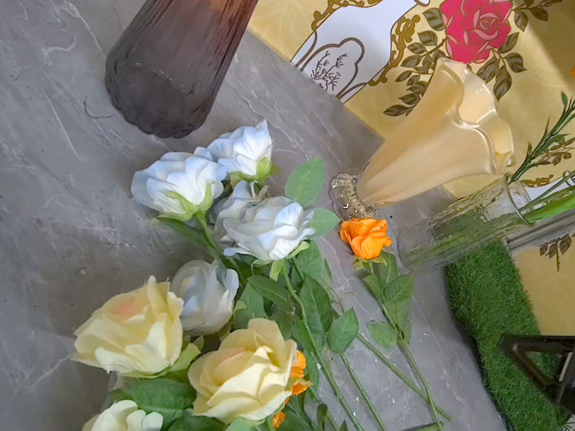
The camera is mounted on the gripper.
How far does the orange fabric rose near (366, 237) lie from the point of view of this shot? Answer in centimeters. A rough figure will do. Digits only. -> 54
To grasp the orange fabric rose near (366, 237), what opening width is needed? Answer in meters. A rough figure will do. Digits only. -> 0.06
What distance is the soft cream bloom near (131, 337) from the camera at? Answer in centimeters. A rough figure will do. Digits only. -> 24
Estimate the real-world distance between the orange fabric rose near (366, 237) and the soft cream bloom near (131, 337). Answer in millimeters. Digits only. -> 348
